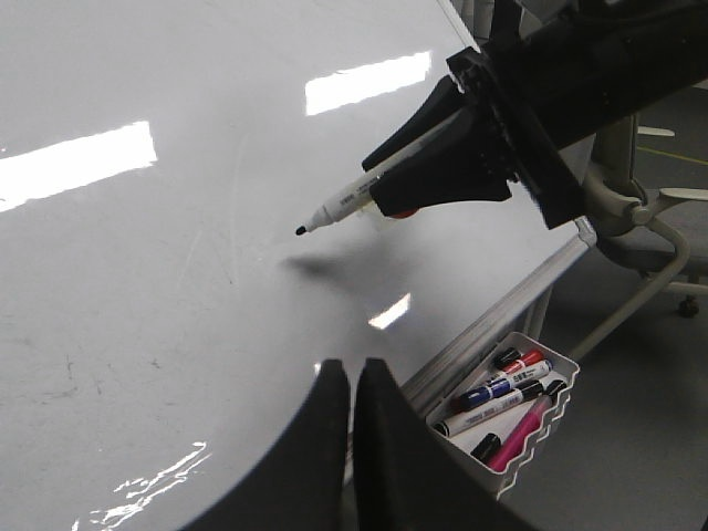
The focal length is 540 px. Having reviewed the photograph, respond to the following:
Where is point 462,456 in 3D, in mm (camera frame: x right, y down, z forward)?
(100, 198, 509)

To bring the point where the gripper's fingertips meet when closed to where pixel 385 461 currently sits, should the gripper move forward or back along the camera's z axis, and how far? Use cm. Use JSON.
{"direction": "back", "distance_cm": 4.1}

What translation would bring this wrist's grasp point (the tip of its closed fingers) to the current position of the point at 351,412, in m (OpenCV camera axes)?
(-0.001, 0.013, 0.034)

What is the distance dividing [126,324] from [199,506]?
0.089 meters

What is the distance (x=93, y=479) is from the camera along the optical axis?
0.748 ft

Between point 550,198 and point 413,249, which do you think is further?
point 413,249

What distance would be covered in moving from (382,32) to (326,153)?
0.164 meters

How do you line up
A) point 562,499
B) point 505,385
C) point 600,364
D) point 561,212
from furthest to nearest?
point 600,364
point 562,499
point 505,385
point 561,212

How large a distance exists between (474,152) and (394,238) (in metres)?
0.127

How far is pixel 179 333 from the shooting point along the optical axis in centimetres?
27.1

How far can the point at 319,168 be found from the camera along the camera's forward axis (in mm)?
370

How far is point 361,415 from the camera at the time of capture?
9.3 centimetres

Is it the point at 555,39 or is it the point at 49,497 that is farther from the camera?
the point at 555,39

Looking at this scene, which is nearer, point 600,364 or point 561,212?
point 561,212

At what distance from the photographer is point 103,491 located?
22.8cm

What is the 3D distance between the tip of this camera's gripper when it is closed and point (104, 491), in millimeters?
168

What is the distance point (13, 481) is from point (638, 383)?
1.833 m

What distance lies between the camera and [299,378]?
0.301 m

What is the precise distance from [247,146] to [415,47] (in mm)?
238

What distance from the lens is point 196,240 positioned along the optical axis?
295 mm

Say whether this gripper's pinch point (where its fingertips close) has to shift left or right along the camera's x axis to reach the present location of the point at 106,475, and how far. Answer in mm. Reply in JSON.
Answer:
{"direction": "left", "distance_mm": 104}

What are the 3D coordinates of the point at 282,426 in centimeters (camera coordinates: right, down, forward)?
(-3.7, 9.5, 28.4)

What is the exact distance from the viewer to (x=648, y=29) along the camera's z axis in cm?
25.5

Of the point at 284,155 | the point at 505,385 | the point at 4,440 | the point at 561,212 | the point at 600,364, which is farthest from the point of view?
the point at 600,364

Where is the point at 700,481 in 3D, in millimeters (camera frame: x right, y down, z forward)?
(887, 611, 1407)

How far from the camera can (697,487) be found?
1394 millimetres

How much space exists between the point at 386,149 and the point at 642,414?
1611 millimetres
